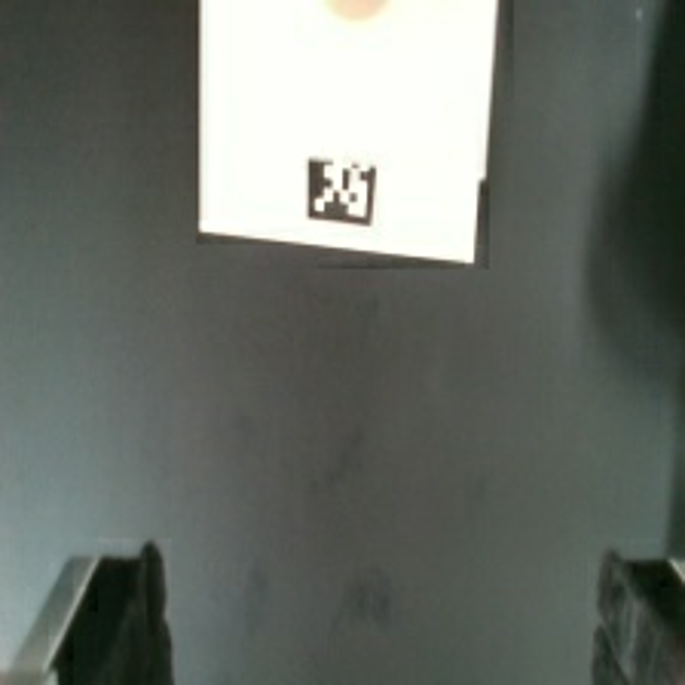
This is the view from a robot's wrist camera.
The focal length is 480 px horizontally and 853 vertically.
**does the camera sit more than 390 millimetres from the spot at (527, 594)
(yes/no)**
no

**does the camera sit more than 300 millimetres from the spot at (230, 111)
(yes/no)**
no

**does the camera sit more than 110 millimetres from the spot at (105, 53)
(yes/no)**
yes

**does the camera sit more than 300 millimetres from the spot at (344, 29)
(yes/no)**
no

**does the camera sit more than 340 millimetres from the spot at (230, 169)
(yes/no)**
no

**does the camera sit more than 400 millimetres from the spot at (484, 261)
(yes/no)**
no

